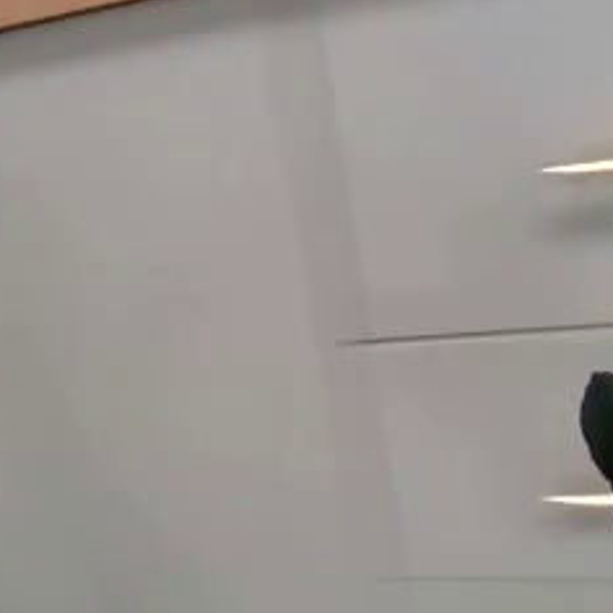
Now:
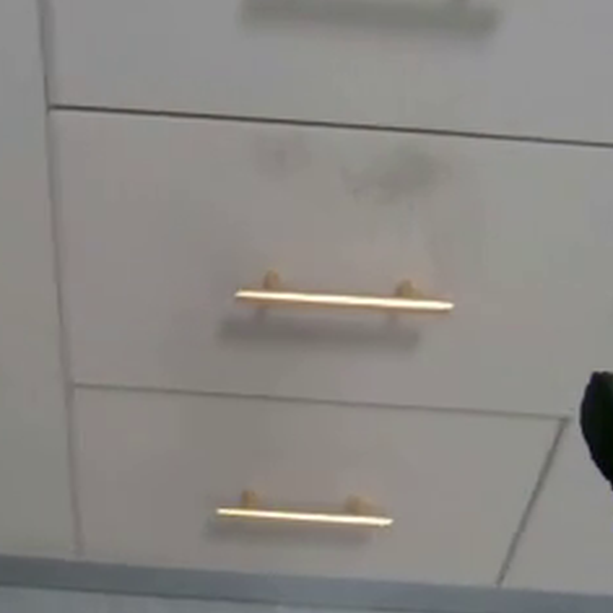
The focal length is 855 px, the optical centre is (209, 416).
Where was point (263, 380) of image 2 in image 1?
[597, 565]
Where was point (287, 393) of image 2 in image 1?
out of view
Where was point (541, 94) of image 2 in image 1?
out of view
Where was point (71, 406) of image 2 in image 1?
[388, 596]
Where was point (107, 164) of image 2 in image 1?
[410, 391]
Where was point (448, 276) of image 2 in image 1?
out of view
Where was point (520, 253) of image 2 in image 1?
out of view
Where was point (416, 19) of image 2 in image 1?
out of view
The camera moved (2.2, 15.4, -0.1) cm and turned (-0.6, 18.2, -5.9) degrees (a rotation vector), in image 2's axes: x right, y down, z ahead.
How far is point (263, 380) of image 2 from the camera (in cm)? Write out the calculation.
Same point in image 1: (597, 565)
Lens distortion: small
Without the rotation = (597, 565) rotated by (0.6, -18.2, 5.9) degrees = (287, 566)
Parallax in y = 566 - 380 = 186 px
Pixels from centre = 566 - 416 = 150 px
Depth = (focal length * move down - pixels from centre * move ahead) / parallax = (855 * 15.4 - 150 * (-0.1)) / 186 = (13167 - (-15)) / 186 = 13182 / 186 = 70.9 cm
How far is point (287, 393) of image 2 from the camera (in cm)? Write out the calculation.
Same point in image 1: out of view, so can't triangulate
Estimated depth ~ 70.8 cm
